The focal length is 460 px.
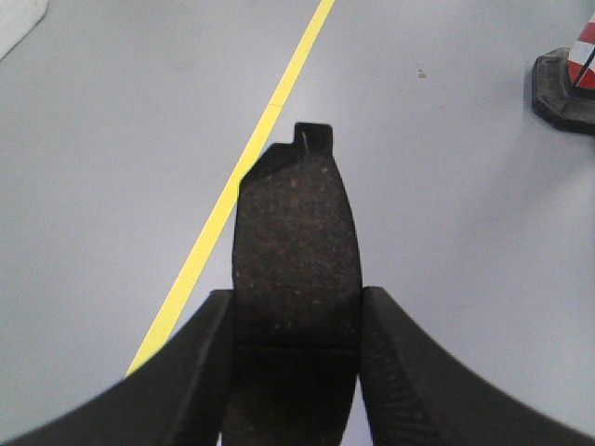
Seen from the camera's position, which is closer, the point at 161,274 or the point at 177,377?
the point at 177,377

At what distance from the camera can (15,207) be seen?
139.4 cm

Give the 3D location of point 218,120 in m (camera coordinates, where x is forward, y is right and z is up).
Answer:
(1.568, -0.272, 0.296)

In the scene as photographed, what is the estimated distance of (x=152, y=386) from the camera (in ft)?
0.25

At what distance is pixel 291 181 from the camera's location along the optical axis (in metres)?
0.13

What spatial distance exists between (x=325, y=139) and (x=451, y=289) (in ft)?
3.60

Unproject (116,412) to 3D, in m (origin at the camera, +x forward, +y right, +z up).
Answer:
(0.071, -0.028, -0.032)

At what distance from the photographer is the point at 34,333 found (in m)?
1.15

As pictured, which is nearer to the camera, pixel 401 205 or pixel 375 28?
pixel 401 205

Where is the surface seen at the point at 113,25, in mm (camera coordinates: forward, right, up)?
(1966, -781, 773)

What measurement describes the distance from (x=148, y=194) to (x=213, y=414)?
1.37 meters

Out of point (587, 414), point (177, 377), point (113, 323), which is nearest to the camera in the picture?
point (177, 377)

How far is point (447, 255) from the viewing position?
47.31 inches

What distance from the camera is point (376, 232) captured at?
125.6cm

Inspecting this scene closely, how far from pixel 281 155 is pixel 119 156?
1.48 meters

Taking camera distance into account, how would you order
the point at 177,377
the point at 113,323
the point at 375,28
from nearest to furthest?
1. the point at 177,377
2. the point at 113,323
3. the point at 375,28

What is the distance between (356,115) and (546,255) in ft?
2.33

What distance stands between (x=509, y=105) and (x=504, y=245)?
56.1 cm

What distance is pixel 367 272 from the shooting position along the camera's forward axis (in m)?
1.18

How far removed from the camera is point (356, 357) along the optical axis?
4.73 inches

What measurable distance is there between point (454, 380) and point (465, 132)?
4.907ft

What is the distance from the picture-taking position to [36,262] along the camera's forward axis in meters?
1.27

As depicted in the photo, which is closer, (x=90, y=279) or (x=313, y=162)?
(x=313, y=162)
